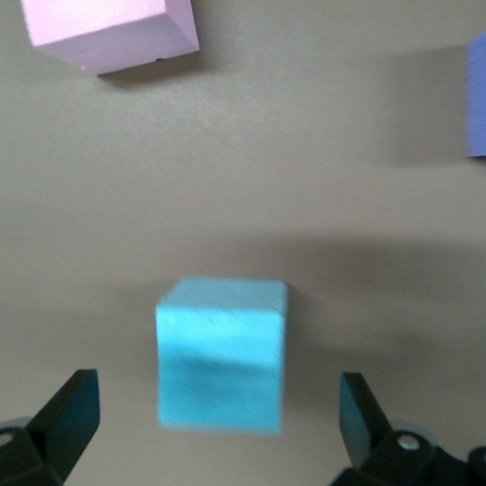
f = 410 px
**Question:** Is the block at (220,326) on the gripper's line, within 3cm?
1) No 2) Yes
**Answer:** 2)

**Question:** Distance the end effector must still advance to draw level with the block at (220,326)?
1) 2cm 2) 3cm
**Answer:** 2)

